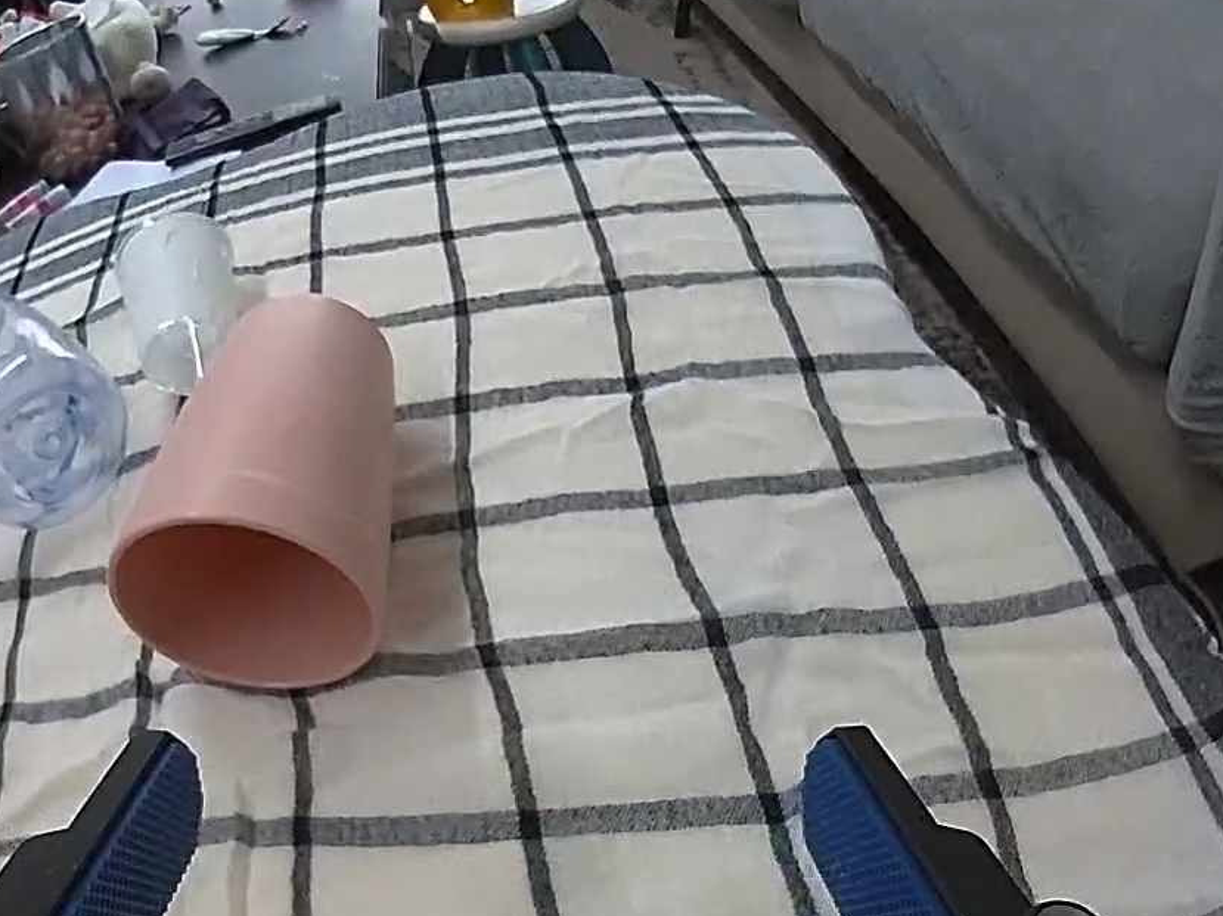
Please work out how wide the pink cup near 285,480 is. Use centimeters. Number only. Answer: 6.5
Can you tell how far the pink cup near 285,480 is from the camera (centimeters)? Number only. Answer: 21.4
